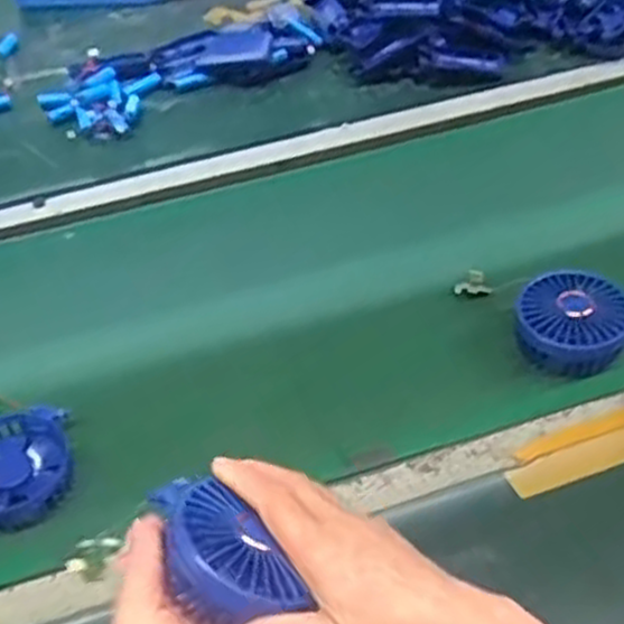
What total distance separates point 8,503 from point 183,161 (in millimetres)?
468

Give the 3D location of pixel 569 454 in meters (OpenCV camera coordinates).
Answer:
(0.181, 0.101, 0.609)

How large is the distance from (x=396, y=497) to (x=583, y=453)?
0.135 m

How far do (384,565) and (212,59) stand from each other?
0.743m

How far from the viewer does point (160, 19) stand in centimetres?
117.1

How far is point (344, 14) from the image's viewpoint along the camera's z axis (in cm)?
106.0

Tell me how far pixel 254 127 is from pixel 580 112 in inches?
28.93

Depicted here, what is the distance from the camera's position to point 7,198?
89.6 cm

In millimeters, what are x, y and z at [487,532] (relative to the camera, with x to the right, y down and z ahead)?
(120, 151, 587)

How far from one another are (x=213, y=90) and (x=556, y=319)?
1.726ft

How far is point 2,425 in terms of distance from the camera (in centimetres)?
65.1

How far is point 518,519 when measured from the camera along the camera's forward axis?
58.9 centimetres

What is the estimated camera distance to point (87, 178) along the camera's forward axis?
934 mm

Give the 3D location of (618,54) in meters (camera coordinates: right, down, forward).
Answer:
(0.338, -0.280, 0.999)

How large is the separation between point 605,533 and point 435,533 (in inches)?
4.47

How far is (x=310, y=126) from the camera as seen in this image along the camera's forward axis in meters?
0.986

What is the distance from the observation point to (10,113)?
3.309 ft

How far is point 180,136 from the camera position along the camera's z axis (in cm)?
98.4
